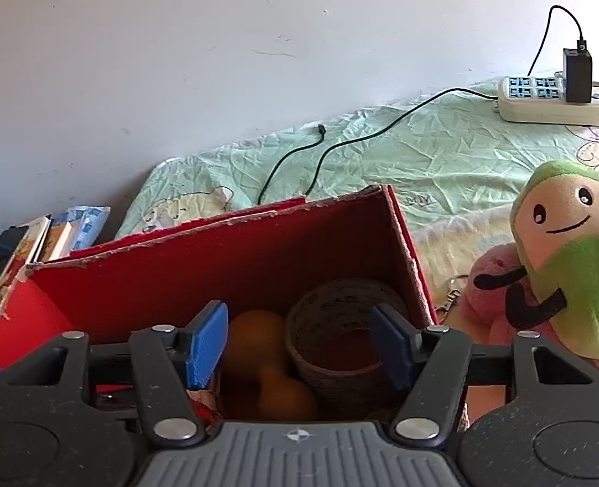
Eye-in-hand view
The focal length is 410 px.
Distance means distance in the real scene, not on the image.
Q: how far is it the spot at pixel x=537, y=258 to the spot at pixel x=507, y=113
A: around 0.31 meters
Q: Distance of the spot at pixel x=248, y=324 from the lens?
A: around 0.26 meters
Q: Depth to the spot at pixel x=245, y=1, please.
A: around 0.46 meters
